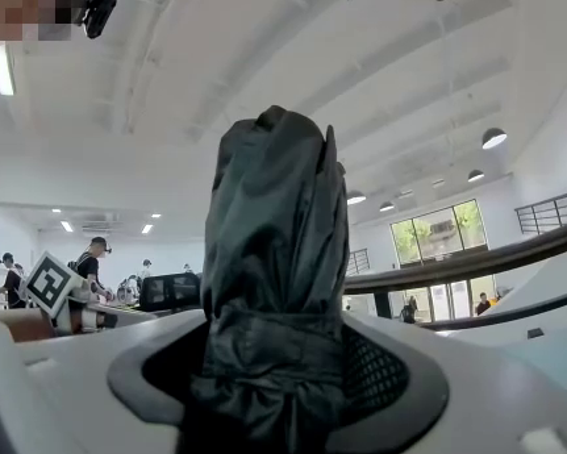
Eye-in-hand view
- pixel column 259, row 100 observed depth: 2.88 meters.
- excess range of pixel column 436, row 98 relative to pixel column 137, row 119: 0.69 meters.
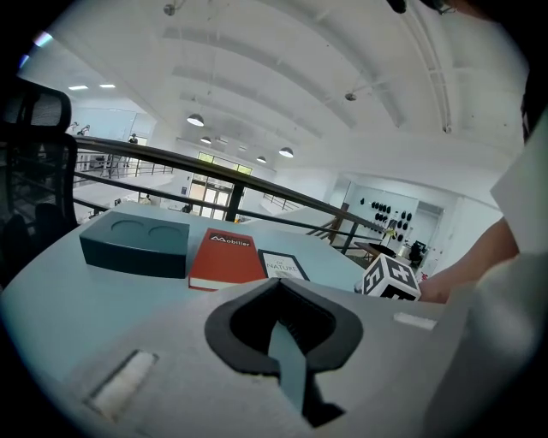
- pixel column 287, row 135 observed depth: 4.78 meters.
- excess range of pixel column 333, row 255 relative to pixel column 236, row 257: 0.35 meters.
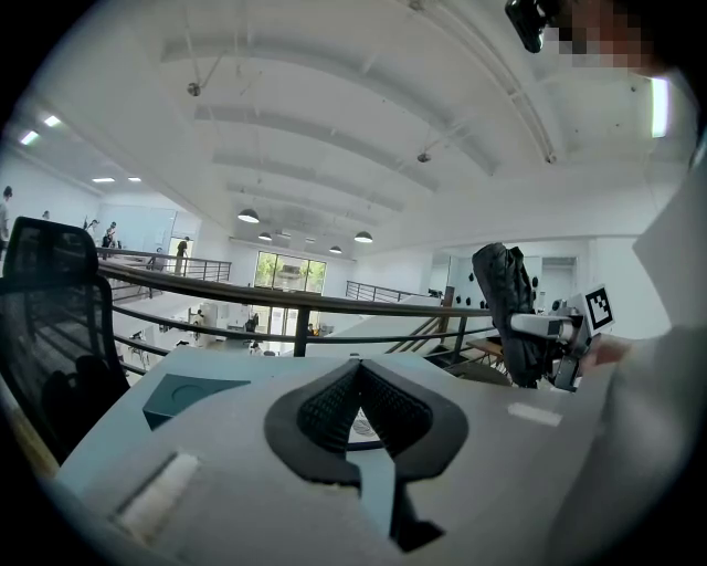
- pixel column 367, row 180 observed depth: 3.86 meters.
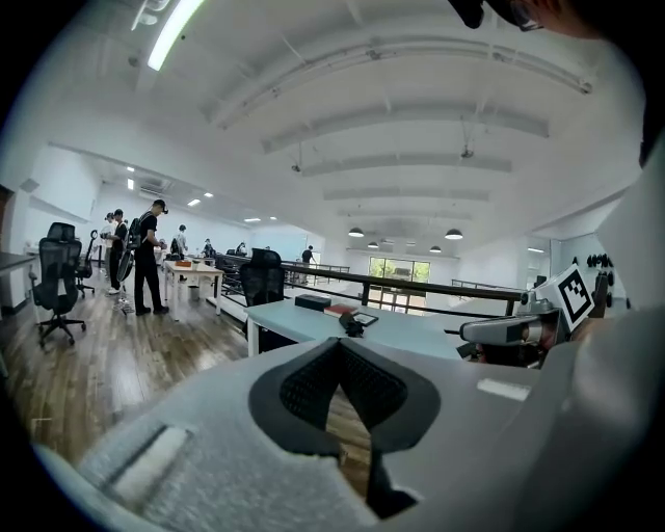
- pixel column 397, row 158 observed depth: 3.19 meters.
